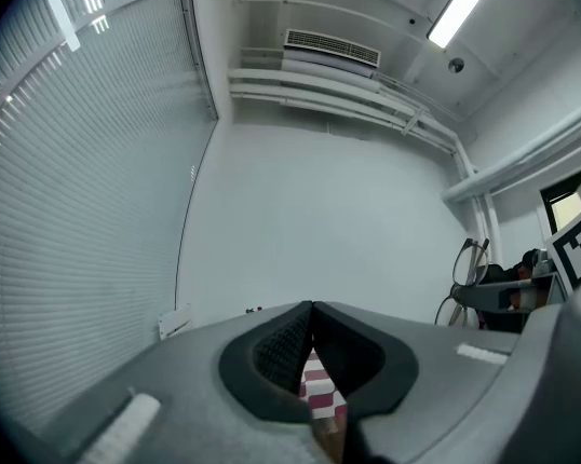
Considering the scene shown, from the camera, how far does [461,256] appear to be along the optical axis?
141.5 cm

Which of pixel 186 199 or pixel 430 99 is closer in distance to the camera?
pixel 186 199

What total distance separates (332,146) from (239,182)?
102.8 centimetres

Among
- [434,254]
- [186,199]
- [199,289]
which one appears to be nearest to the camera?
[186,199]

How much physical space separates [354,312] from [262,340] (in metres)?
0.06

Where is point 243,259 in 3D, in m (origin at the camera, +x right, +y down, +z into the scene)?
(-0.369, 0.216, 1.266)

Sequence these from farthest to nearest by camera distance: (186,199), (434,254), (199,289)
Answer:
(434,254)
(199,289)
(186,199)

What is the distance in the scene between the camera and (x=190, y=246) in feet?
3.56

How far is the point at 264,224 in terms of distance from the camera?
1335mm

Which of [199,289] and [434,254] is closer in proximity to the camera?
[199,289]

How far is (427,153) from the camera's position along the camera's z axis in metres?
1.72

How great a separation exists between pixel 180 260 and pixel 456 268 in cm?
274.4

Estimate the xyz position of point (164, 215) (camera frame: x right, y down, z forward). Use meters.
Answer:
(-0.714, -0.087, 0.820)

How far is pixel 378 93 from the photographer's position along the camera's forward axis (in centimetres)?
116.9

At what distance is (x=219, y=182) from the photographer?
138.1 cm

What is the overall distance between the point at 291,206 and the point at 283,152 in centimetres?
57.6

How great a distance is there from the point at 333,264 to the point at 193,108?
5.137ft

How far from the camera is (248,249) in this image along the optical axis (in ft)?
4.21

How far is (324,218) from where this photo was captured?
1383 millimetres

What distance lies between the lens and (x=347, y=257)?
4.352ft

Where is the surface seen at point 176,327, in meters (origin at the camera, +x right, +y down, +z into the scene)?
(-0.695, 0.573, 0.824)

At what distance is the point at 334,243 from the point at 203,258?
1.07 metres

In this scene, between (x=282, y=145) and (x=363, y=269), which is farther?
(x=282, y=145)
